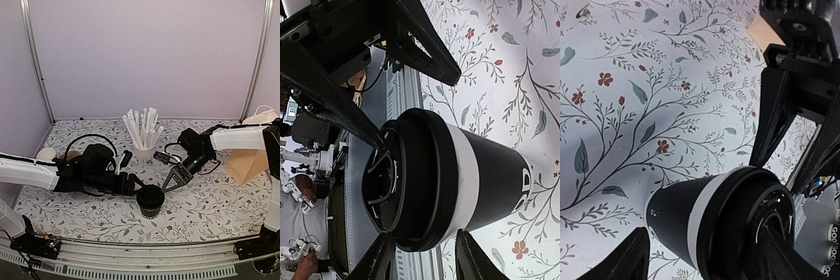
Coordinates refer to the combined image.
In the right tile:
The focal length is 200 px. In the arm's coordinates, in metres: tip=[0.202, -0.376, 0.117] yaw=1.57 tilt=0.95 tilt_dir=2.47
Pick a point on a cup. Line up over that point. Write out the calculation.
Cup: pixel (670, 216)
Where the gripper would land: (701, 237)
Error right in the picture ≈ 0.006 m, after correcting for the viewing angle (in raw pixels, the point is left of the landing spot)
Error up in the picture ≈ 0.006 m
Picture right, in the arm's axes = (cos(yaw), sin(yaw)) = (cos(1.57), sin(1.57)) = (0.001, 1.000)
Picture up, in the arm's axes = (-sin(yaw), cos(yaw)) = (-1.000, 0.001)
Move = error right * picture right + error up * picture up = 0.006 * (0.001, 1.000) + 0.006 * (-1.000, 0.001) = (-0.006, 0.006) m
Goal = tip + move = (0.202, -0.376) + (-0.006, 0.006) = (0.196, -0.370) m
Length of the move = sqrt((-0.006)^2 + 0.006^2) = 0.008 m
Lined up before the move (within 0.02 m)? 0.008 < 0.02, so yes
